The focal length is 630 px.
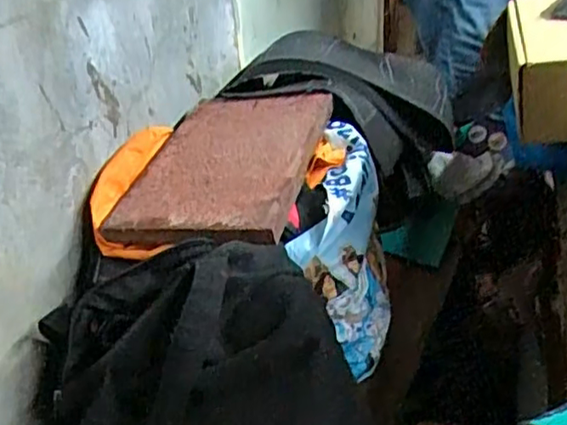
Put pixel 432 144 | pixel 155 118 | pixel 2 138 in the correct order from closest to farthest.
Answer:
pixel 2 138, pixel 155 118, pixel 432 144

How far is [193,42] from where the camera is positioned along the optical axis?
2.830 feet

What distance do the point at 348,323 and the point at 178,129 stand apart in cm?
31.3

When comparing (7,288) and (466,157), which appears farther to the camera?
(466,157)

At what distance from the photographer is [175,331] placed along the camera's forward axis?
20.26 inches

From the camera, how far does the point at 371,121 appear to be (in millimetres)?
826

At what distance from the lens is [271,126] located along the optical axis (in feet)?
2.396

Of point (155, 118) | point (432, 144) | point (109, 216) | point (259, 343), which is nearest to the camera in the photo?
point (259, 343)

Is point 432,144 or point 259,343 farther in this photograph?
point 432,144

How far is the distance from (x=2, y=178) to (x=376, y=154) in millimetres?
464

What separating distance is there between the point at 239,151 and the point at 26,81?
22.2cm

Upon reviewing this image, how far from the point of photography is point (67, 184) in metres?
0.628

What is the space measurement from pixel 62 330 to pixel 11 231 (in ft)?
0.333

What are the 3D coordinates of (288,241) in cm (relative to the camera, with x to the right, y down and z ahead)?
(0.5, 2.8, 60.4)

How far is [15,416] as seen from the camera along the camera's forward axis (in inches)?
23.14

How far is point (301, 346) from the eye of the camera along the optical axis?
0.491 metres

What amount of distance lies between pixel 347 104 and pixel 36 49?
37.2 cm

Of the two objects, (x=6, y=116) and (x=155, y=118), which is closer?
(x=6, y=116)

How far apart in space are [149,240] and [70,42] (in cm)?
21.3

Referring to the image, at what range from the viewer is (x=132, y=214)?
2.051 ft

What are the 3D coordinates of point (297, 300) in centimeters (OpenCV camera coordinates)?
(1.1, 6.8, 48.6)

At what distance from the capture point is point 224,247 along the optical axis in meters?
0.541

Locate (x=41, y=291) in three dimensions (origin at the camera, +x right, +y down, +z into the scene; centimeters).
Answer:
(-23.3, 7.6, 61.0)
